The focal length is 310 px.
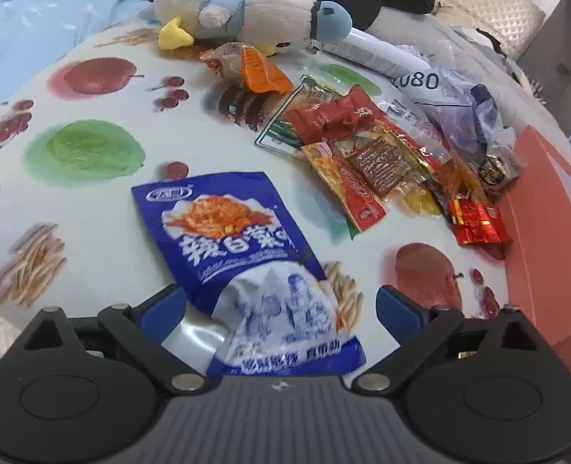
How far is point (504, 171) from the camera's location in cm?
36.4

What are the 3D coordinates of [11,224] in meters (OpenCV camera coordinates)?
(-0.188, -0.002, 0.156)

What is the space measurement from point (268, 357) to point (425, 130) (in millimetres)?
314

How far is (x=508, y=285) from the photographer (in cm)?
31.0

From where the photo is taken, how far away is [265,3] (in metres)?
0.311

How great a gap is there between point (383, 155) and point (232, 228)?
0.665 ft

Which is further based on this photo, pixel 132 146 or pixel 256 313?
pixel 132 146

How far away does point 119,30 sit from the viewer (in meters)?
0.330

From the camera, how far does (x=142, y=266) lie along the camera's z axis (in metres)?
0.184

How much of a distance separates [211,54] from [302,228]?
0.210m

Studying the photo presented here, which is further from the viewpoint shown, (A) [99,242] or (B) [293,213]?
(B) [293,213]

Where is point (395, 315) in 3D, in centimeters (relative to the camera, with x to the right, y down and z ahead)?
(4.6, 3.6, 12.4)

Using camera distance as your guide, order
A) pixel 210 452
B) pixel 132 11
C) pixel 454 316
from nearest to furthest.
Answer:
pixel 210 452 < pixel 454 316 < pixel 132 11

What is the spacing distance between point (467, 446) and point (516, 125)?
0.854 metres

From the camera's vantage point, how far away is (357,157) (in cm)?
32.0

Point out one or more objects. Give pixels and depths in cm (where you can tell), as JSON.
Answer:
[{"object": "table", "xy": [84, 221], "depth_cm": 18.2}, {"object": "stuffed bird", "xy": [240, 9], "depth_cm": 31.2}, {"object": "pink box", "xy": [560, 245]}, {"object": "blue snack bag", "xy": [240, 254], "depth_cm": 18.3}]

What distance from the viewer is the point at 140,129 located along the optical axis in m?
0.248

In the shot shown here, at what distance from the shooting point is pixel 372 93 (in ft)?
1.434
